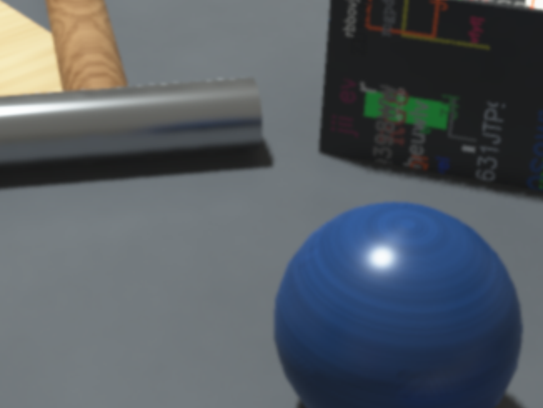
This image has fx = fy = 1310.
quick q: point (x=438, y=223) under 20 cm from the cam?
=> No.
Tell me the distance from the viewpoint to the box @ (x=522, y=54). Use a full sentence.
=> The box @ (x=522, y=54) has a depth from the camera of 44.0 cm.
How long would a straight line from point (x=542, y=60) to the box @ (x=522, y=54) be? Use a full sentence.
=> The Euclidean distance from point (x=542, y=60) to the box @ (x=522, y=54) measures 0.7 cm.
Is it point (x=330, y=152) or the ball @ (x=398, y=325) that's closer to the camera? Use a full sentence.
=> Comparing point (x=330, y=152) and the ball @ (x=398, y=325), the smaller distance from the camera belongs to the ball @ (x=398, y=325).
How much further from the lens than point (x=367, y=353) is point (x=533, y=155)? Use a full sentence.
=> Measured from the camera, point (x=533, y=155) sits behind point (x=367, y=353) by 13.8 cm.
